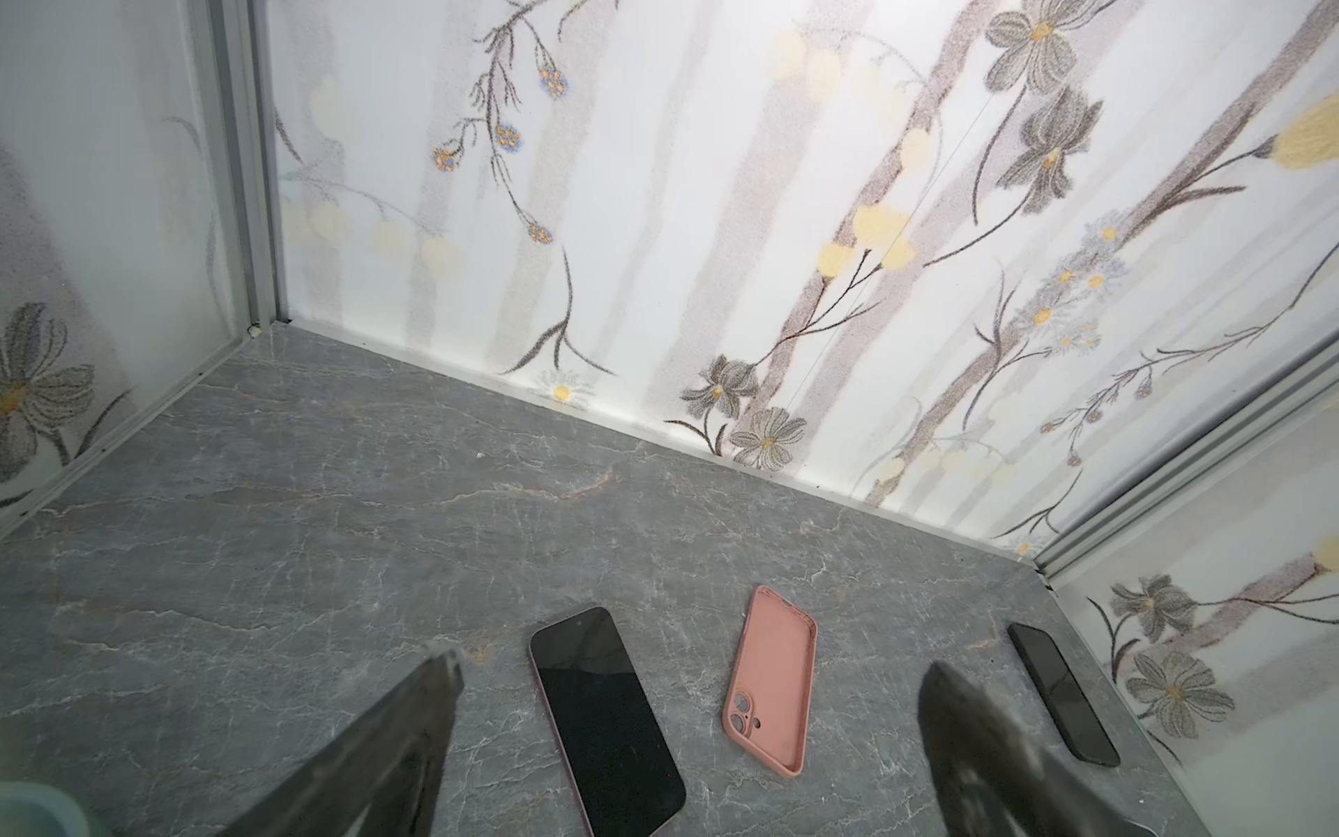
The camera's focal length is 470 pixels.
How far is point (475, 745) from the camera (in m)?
0.31
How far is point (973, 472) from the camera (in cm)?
72.8
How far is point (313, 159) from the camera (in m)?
0.43
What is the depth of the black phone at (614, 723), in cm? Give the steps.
True size ≈ 7.1 cm
Opposite edges: (559, 743), (652, 711)
Size in pixels = √((652 − 559)² + (743 − 711)²) = 98 px
Distance from the camera = focal length × true size / size in pixels = 470 × 7.1 / 98 = 34.1 cm
